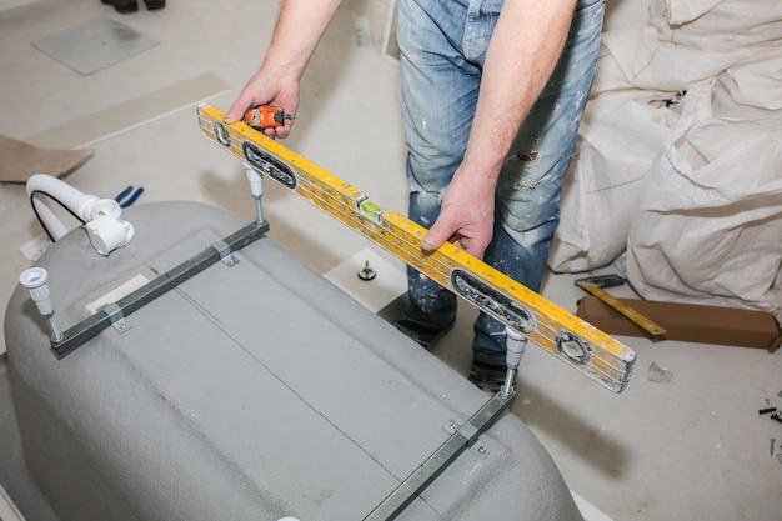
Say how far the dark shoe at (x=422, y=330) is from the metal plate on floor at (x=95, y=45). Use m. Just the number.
2.03
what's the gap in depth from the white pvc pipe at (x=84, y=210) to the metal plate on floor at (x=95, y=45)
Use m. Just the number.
1.92
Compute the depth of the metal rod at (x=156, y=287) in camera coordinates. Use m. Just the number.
2.22
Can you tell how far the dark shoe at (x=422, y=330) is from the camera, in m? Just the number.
2.96
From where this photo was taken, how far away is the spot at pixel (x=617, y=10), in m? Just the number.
3.36
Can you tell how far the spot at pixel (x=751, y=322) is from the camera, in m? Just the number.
2.99
